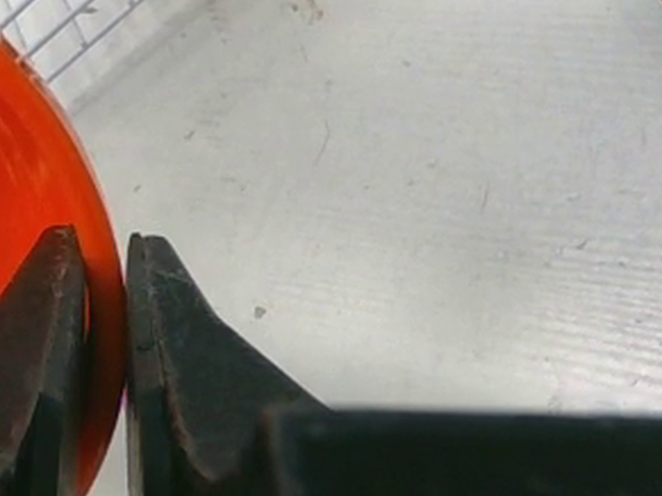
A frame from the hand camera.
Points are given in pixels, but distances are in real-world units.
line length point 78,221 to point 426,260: 24.8 centimeters
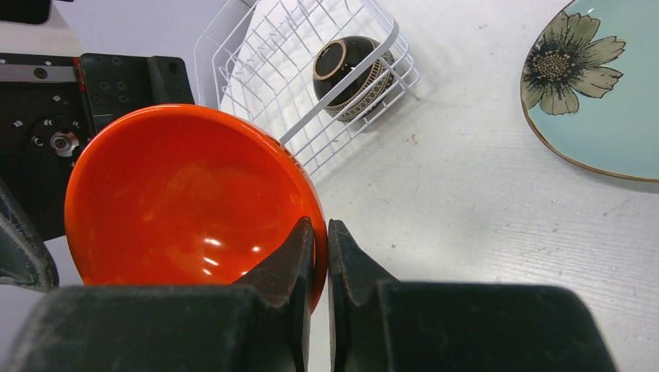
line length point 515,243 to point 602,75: 16.3 centimeters
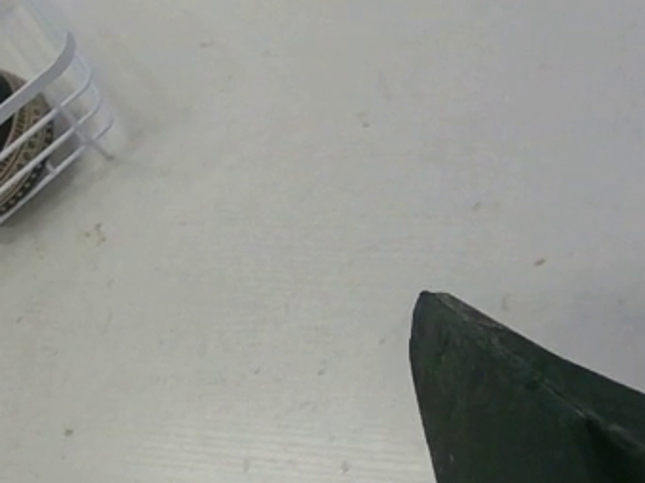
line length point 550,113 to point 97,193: 28.5 centimeters
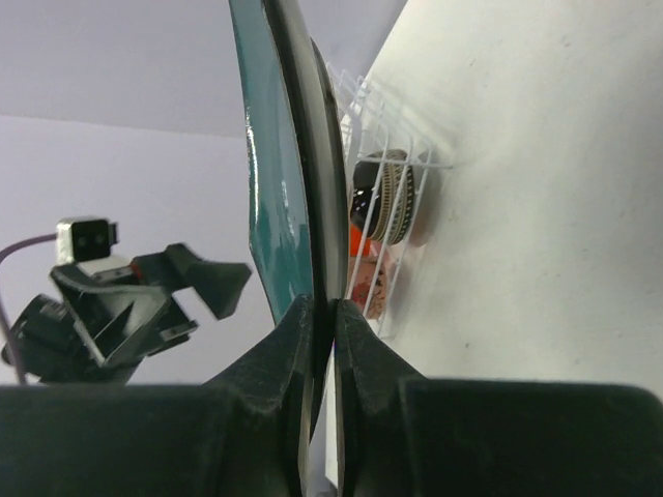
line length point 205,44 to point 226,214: 36.0 centimeters
